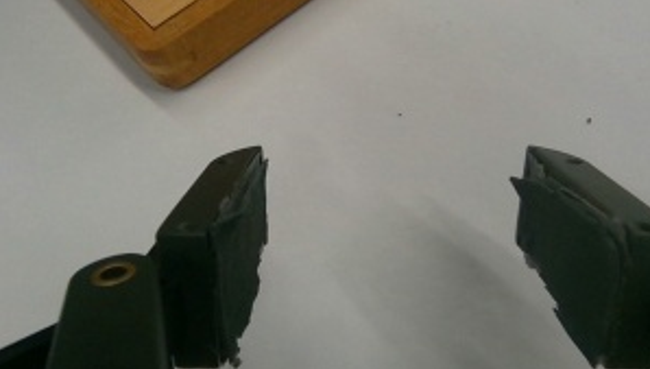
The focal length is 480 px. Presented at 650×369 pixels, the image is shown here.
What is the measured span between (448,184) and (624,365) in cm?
7.4

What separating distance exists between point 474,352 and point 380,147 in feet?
0.207

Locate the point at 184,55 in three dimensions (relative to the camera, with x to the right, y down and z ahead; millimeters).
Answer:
(-44, -41, 150)

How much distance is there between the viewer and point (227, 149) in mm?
152

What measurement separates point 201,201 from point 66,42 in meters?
0.143

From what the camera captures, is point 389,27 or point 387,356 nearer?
point 387,356

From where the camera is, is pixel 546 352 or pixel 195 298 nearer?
pixel 195 298

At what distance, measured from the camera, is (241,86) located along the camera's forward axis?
0.535ft

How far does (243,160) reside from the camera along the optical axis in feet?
0.300

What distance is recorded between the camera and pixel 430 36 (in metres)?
0.162

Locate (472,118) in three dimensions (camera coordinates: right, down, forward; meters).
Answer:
(0.046, -0.021, 0.146)

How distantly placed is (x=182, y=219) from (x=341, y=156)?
8.0cm

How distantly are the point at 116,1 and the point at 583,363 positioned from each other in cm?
17.1

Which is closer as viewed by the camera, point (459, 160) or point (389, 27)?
point (459, 160)

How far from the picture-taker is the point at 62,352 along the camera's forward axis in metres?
0.054

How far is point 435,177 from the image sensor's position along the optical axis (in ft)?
0.455

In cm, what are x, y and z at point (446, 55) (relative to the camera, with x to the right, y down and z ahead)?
(4.2, -4.4, 15.8)

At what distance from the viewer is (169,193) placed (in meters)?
0.148

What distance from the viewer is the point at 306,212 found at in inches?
5.48

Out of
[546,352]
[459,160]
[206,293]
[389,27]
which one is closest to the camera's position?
[206,293]

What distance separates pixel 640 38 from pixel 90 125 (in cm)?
18.8

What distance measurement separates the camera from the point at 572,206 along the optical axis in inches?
2.95

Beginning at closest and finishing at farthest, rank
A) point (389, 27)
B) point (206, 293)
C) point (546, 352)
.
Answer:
1. point (206, 293)
2. point (546, 352)
3. point (389, 27)
